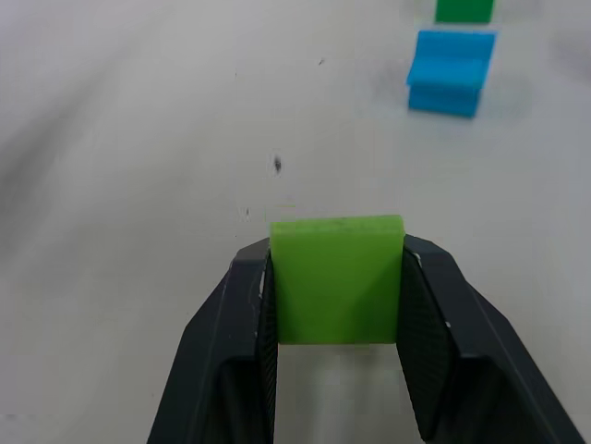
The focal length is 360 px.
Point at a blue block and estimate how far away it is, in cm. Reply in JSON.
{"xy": [446, 79], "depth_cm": 15.1}
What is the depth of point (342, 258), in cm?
7.9
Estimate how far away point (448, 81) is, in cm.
15.0
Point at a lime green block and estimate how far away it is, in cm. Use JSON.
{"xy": [335, 265], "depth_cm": 8.0}
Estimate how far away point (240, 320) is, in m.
0.064
